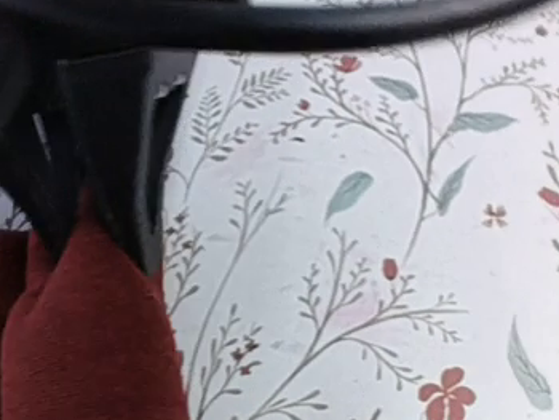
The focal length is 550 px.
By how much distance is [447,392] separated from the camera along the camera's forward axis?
0.509 feet

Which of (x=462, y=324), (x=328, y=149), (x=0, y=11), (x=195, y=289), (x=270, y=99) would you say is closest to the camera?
(x=0, y=11)

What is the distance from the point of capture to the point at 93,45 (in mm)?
112

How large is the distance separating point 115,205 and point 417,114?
13.4 centimetres

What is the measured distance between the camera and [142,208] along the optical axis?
14.9cm

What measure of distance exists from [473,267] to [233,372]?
0.088 metres

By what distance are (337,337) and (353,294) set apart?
0.016 meters

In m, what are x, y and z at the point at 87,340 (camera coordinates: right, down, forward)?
(-0.052, 0.035, 0.139)

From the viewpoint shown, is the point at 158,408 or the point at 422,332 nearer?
the point at 158,408

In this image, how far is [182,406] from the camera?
0.480 ft

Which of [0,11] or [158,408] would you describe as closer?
[0,11]

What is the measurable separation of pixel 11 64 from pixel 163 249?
11.7cm

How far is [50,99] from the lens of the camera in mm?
130

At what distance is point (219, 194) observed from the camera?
8.32 inches

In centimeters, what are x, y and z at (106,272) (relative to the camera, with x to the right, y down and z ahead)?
(-5.0, 1.8, 15.0)

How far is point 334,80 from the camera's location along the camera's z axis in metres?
0.239

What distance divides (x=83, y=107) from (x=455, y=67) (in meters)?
0.173

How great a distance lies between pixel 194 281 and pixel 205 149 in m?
0.063

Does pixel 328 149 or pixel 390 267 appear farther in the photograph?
pixel 328 149

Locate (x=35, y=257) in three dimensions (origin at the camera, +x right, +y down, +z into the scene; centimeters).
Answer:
(-8.1, 1.5, 16.8)

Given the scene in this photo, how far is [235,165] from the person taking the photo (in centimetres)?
21.9

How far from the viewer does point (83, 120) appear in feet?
0.411

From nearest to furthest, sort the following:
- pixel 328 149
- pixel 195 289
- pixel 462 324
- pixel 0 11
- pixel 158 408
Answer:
pixel 0 11
pixel 158 408
pixel 462 324
pixel 195 289
pixel 328 149
